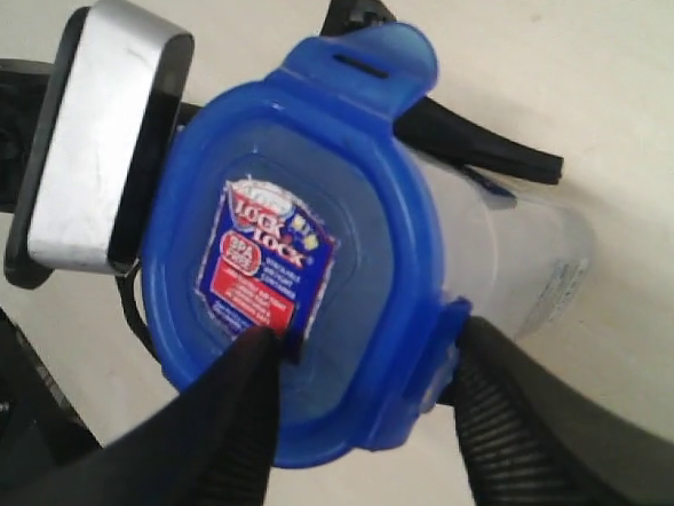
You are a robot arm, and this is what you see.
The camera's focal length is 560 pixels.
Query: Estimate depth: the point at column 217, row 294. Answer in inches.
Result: The depth is 4.9 inches.
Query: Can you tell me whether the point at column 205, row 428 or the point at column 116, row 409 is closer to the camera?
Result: The point at column 205, row 428, I think.
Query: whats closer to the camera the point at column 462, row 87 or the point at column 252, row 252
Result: I'd say the point at column 252, row 252.
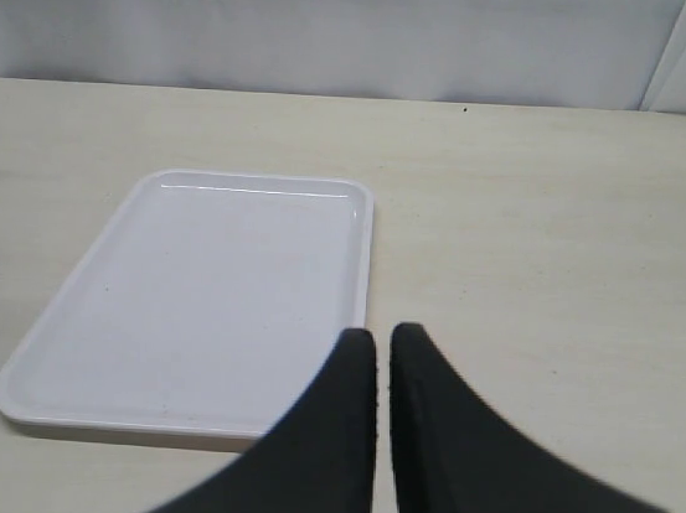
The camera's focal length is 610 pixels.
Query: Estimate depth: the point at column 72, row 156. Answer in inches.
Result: The depth is 21.5 inches.
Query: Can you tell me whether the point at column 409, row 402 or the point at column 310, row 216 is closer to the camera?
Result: The point at column 409, row 402, I think.
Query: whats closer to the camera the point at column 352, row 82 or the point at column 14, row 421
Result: I'd say the point at column 14, row 421.
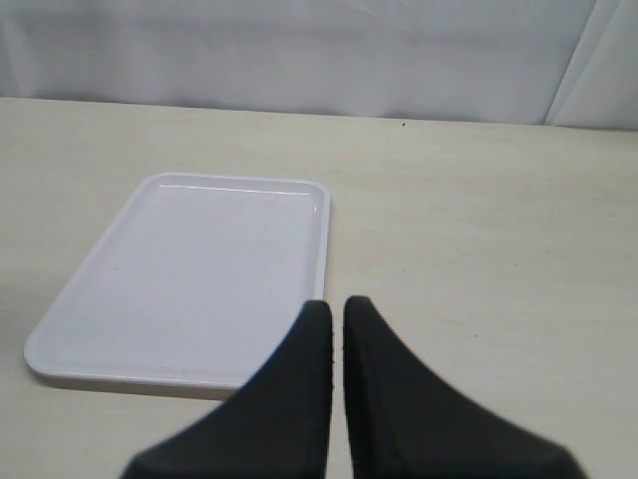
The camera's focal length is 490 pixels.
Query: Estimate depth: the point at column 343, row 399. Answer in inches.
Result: The depth is 12.4 inches.
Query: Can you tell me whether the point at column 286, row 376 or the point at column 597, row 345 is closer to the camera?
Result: The point at column 286, row 376, I think.
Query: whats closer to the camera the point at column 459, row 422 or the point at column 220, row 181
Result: I'd say the point at column 459, row 422.
